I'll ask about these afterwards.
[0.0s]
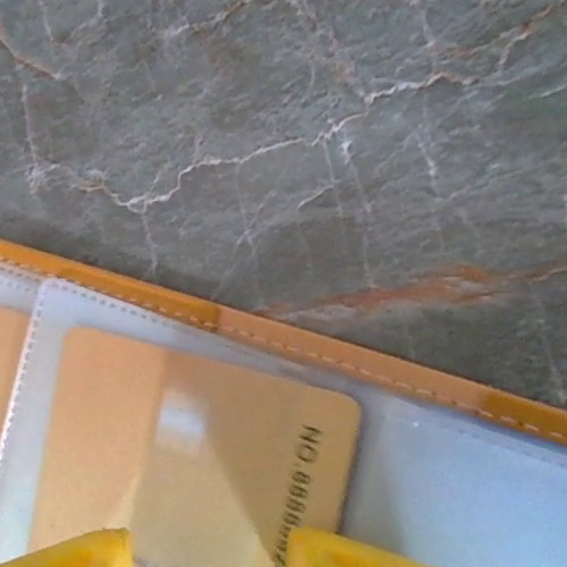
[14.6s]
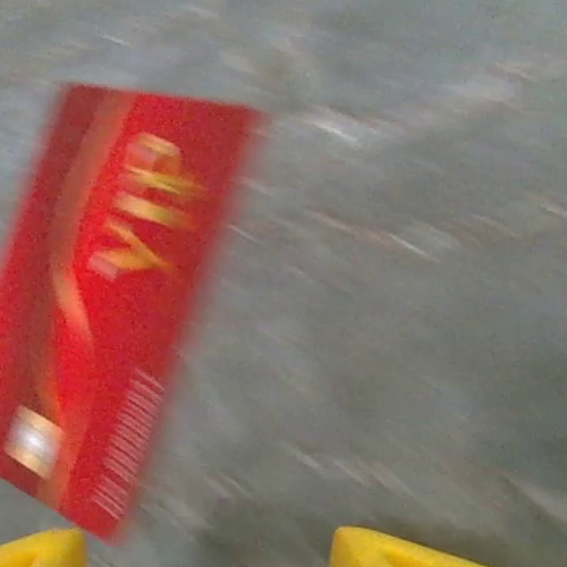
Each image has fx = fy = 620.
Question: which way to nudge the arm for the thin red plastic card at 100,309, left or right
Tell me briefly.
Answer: Looks like left.

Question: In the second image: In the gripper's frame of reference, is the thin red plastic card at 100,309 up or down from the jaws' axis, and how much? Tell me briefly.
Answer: Jog 0.8 inches up.

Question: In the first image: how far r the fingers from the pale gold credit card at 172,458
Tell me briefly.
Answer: It measures 0.7 inches.

